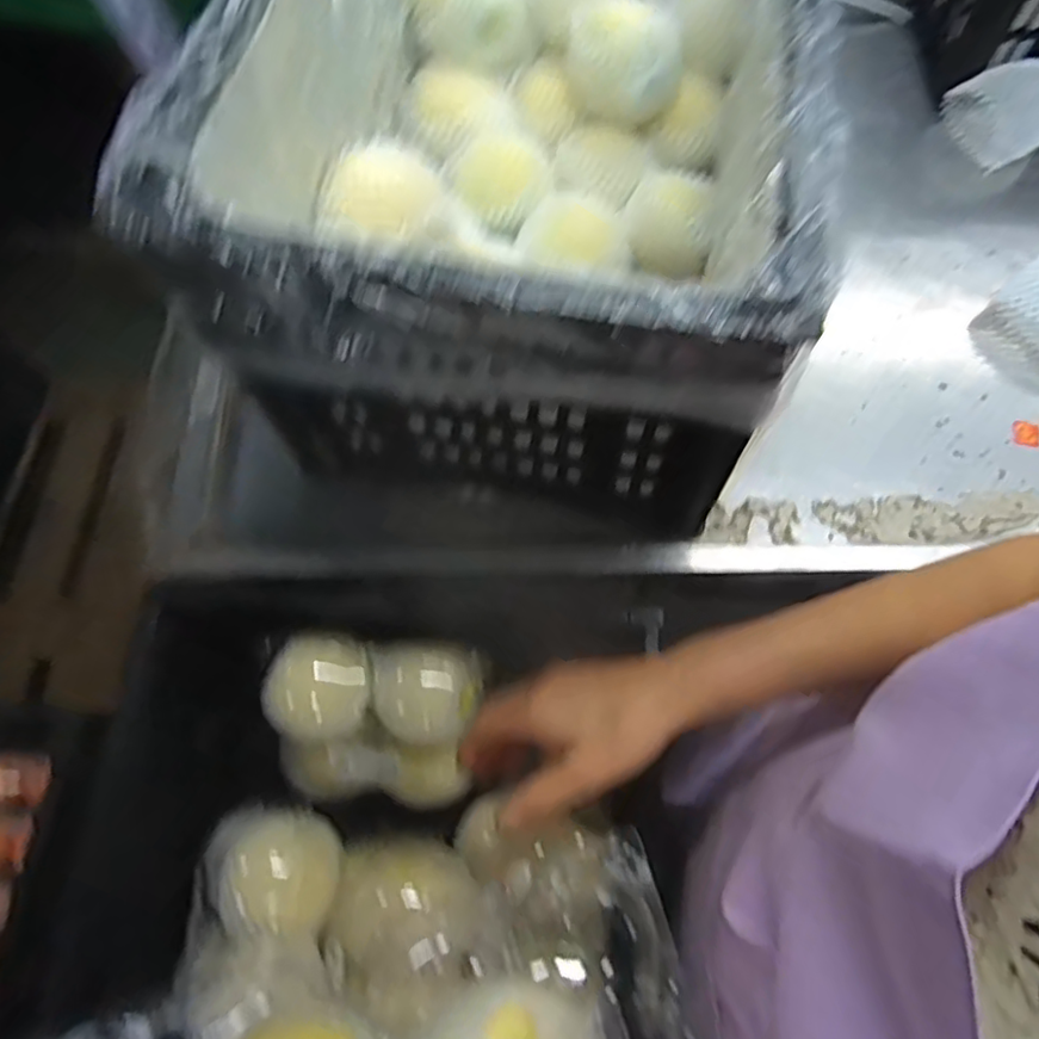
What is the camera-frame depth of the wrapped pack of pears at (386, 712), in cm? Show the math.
Edges: (261, 696), (483, 696)
Physical span parallel to the image plane ≈ 19.5 cm
Span in pixels = 483 - 261 = 222 px
Focal length ≈ 710 px
Depth = focal length · physical span / span in pixels = 710 · 19.5 / 222 = 62.4 cm
